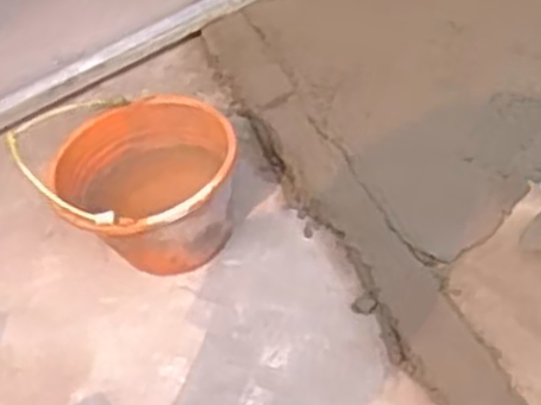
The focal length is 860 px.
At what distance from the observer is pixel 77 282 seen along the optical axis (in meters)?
1.547

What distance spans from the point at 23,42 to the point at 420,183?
0.772 m

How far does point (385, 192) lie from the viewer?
145.5cm

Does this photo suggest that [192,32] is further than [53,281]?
Yes

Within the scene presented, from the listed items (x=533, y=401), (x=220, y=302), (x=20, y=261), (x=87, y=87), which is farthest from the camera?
(x=87, y=87)

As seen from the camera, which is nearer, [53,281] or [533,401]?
[533,401]

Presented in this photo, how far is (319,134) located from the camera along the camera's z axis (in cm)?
156.7

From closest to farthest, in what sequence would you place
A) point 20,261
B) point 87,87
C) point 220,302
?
point 220,302
point 20,261
point 87,87

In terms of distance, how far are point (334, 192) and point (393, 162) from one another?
0.116 metres

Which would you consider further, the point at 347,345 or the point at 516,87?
the point at 516,87

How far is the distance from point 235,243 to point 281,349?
227 mm

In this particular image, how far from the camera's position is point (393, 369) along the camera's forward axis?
1.286 meters

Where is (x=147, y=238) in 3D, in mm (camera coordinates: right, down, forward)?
(-184, 54, 1375)

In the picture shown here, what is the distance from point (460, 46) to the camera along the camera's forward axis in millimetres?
1757

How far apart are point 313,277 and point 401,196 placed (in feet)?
0.665

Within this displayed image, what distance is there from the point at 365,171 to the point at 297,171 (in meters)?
0.126

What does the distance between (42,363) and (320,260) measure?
46.3 centimetres

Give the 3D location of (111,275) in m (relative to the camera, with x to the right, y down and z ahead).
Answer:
(-0.265, 0.124, 1.543)

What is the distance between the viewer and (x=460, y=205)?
1423 millimetres

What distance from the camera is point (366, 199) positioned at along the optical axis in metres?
1.456

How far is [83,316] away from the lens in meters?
1.495

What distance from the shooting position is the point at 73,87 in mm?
1750

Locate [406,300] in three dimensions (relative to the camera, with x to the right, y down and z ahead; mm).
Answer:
(213, 155, 1343)
